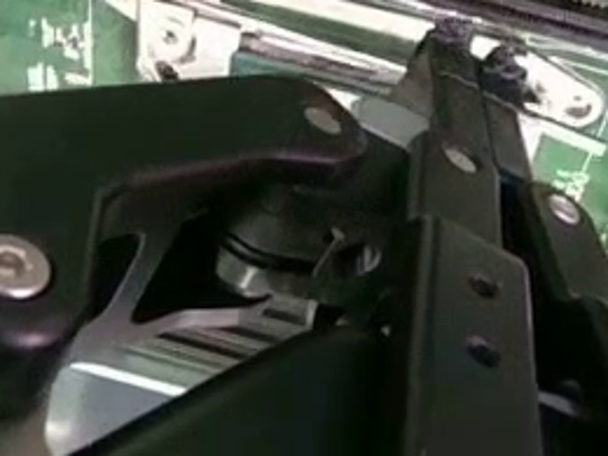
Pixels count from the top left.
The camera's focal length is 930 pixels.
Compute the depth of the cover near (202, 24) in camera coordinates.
About 181 millimetres.

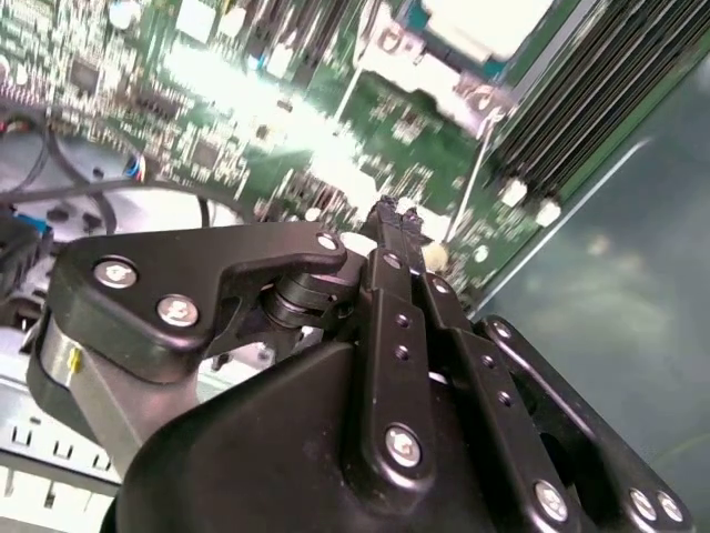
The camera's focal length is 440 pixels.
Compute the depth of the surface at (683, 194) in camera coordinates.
About 162 millimetres.

